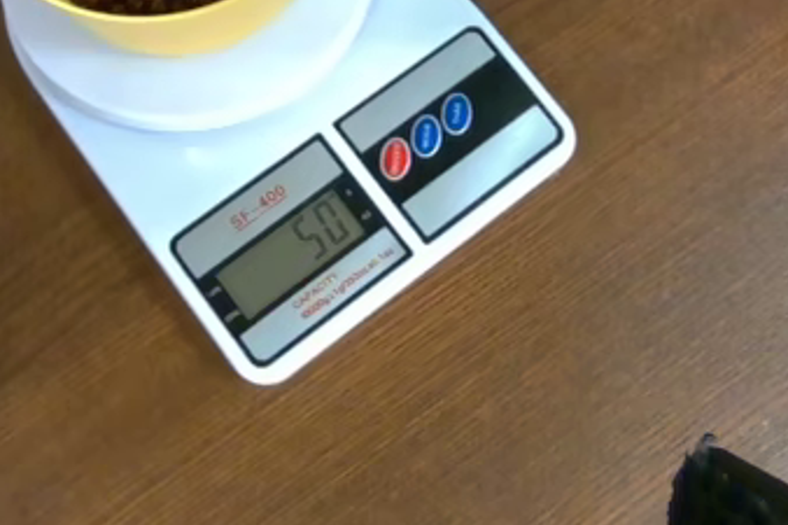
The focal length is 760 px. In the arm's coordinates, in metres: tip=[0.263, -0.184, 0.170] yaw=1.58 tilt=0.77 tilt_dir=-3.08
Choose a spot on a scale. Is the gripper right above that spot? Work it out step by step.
Scale: at (500, 169)
Going straight down, the gripper lands at: (355, 469)
Gap right in the picture ≈ 0.054 m
Gap up in the picture ≈ 0.106 m
Picture right, in the arm's axes = (cos(yaw), sin(yaw)) = (cos(1.58), sin(1.58)) = (-0.009, 1.000)
Picture up, in the arm's axes = (-sin(yaw), cos(yaw)) = (-1.000, -0.009)
Move = gap right · picture right + gap up · picture up = 0.054 · (-0.009, 1.000) + 0.106 · (-1.000, -0.009) = (-0.106, 0.053) m
Target = tip + move = (0.263, -0.184) + (-0.106, 0.053) = (0.157, -0.131) m
Distance to move = √((-0.106)² + 0.053²) = 0.119 m
Lined up (within 0.02 m)? 0.119 ≥ 0.02, so no
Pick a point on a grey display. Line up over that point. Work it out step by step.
Grey display: at (313, 243)
Going straight down, the gripper lands at: (355, 469)
Gap right in the picture ≈ -0.014 m
Gap up in the picture ≈ 0.076 m
Picture right, in the arm's axes = (cos(yaw), sin(yaw)) = (cos(1.58), sin(1.58)) = (-0.009, 1.000)
Picture up, in the arm's axes = (-sin(yaw), cos(yaw)) = (-1.000, -0.009)
Move = gap right · picture right + gap up · picture up = -0.014 · (-0.009, 1.000) + 0.076 · (-1.000, -0.009) = (-0.076, -0.015) m
Target = tip + move = (0.263, -0.184) + (-0.076, -0.015) = (0.187, -0.199) m
Distance to move = √((-0.076)² + (-0.015)²) = 0.077 m
Lined up to begin with (within 0.02 m)? 0.077 ≥ 0.02, so no
